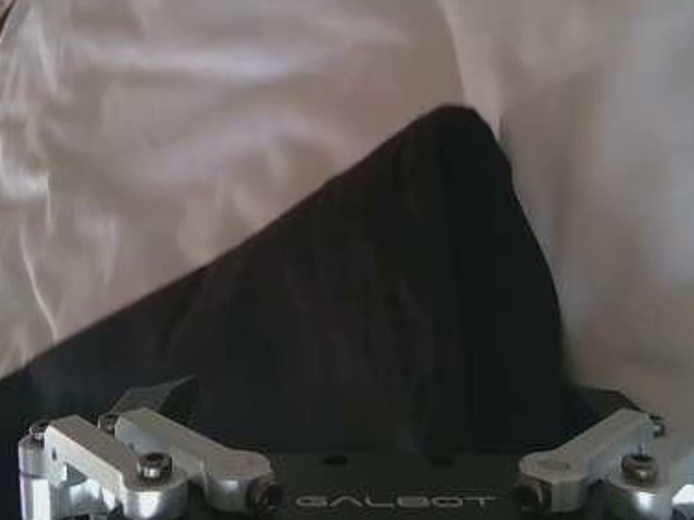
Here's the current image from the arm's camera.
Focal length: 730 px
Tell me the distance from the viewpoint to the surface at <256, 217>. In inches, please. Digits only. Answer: 13.1
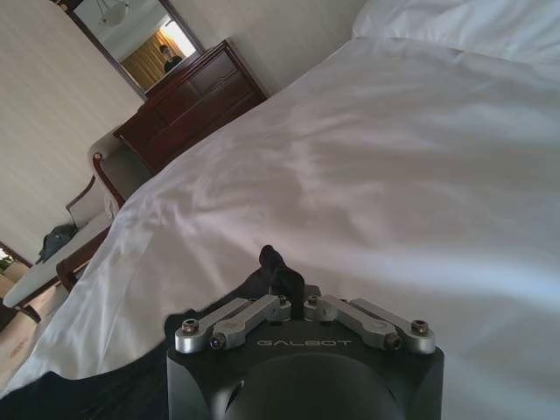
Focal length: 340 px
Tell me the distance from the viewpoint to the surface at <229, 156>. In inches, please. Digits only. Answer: 34.1
